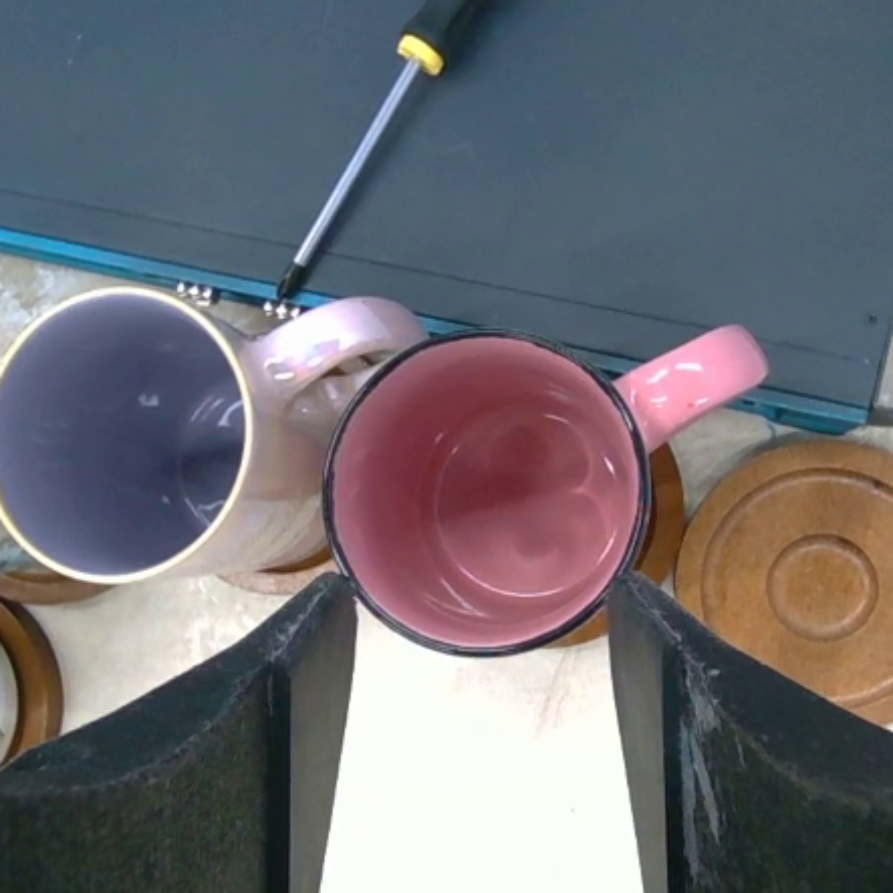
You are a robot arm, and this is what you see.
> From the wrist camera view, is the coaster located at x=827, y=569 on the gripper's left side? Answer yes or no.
No.
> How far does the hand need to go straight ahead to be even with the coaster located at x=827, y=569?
Approx. 4.1 inches.
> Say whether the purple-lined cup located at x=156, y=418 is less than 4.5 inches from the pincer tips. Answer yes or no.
No.
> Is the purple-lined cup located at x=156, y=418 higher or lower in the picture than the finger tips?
Higher.
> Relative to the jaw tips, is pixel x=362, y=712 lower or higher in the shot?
Lower.
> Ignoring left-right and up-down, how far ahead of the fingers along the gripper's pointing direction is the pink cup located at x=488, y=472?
Approx. 5.4 inches.
